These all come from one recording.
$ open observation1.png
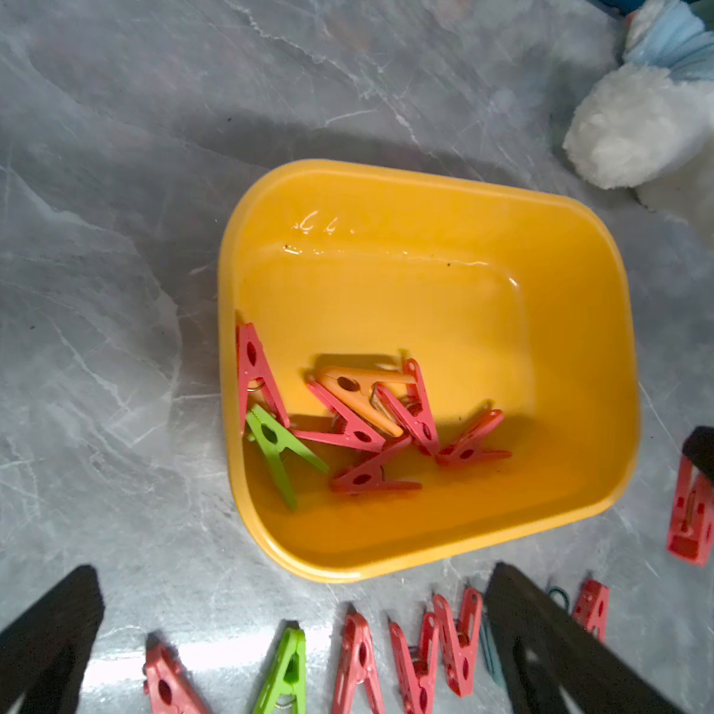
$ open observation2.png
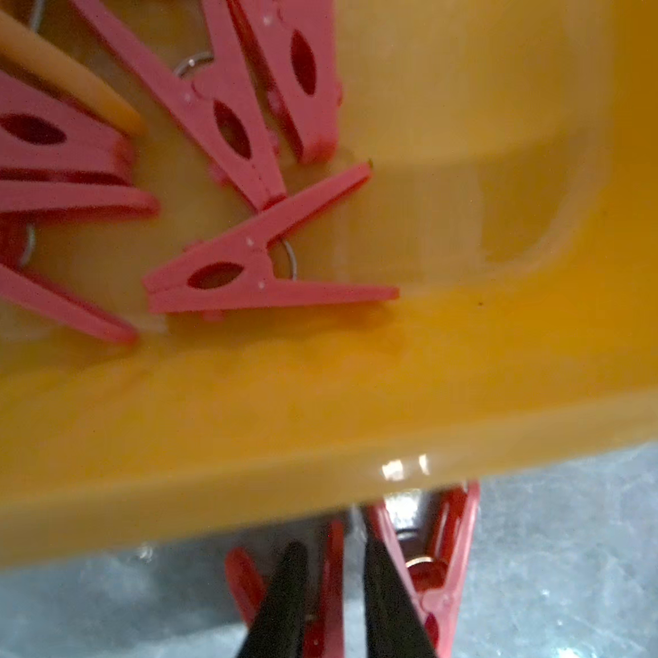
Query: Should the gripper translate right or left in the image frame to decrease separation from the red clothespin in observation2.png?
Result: Left.
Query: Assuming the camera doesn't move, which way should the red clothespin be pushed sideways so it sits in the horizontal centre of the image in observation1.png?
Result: Left.
